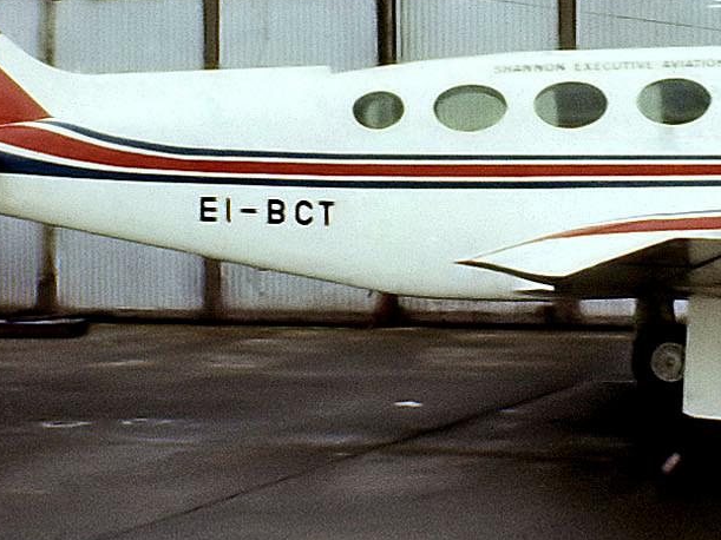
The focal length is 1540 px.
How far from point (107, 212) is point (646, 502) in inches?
204

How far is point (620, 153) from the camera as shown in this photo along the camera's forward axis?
432 inches

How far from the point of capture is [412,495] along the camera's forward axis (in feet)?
29.4

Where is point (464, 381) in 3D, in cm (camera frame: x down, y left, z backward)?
(100, -94, -1402)

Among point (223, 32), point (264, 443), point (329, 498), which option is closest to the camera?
point (329, 498)

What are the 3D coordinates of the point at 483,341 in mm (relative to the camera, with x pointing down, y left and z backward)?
(807, -1394, -17547)

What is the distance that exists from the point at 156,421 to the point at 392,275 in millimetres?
2175

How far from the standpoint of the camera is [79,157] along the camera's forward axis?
12009mm

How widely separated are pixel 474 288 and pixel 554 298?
89 centimetres

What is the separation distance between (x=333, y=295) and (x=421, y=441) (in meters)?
8.44

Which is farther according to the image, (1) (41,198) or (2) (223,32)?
(2) (223,32)

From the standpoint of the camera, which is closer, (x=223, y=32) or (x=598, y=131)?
(x=598, y=131)

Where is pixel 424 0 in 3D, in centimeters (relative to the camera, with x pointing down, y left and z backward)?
(-334, -79, -1900)

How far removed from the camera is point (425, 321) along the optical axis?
19.1 meters

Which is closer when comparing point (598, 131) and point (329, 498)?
point (329, 498)

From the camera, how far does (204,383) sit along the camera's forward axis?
1422 centimetres

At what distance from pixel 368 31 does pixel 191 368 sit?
566 centimetres

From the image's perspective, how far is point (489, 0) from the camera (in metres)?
18.7

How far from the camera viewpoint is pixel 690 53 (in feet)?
36.1

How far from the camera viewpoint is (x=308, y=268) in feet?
38.3

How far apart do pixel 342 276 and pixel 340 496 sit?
2976 millimetres

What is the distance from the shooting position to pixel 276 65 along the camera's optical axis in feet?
64.1

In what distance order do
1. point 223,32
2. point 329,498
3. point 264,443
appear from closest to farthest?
point 329,498 < point 264,443 < point 223,32
